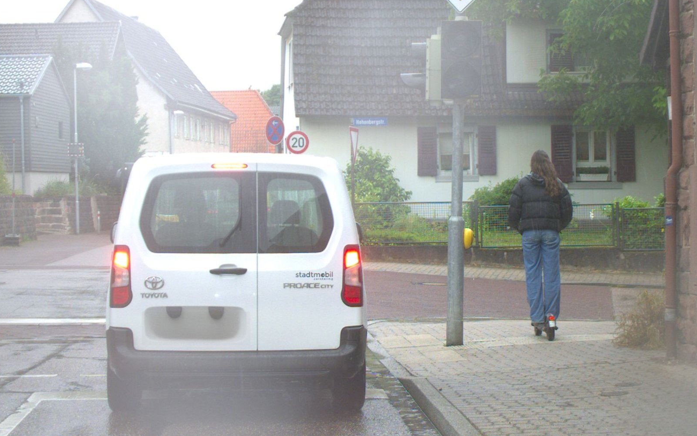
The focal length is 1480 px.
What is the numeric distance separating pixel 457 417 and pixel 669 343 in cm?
395

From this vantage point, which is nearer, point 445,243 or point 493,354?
point 493,354

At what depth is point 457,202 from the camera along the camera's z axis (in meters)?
38.6

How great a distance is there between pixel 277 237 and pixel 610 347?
5212mm

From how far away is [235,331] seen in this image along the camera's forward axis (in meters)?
9.67

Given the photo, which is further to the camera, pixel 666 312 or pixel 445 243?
pixel 445 243

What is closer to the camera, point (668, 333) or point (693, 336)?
point (693, 336)

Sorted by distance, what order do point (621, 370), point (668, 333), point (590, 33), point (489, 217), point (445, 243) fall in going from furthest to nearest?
1. point (489, 217)
2. point (590, 33)
3. point (445, 243)
4. point (668, 333)
5. point (621, 370)

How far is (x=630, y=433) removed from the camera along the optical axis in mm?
8784

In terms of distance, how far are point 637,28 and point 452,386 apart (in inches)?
840

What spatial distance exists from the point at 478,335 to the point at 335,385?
238 inches

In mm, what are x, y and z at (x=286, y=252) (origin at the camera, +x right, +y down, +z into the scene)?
(-408, 224, 9764)

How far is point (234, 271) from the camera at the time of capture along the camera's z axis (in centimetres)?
965

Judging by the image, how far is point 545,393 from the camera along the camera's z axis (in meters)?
10.6

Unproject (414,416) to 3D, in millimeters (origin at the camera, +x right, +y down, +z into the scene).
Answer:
(452, 1353, 10185)

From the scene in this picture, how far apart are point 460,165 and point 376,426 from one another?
1157 inches

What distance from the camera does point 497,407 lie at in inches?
392

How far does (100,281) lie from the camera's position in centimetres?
955

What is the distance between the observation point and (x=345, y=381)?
9.72m

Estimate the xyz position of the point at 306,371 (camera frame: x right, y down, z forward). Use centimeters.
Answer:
(-28, 99, 965)

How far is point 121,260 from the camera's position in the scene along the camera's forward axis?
9.72 metres

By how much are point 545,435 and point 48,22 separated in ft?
212

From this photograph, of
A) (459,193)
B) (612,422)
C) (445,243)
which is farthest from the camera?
(459,193)
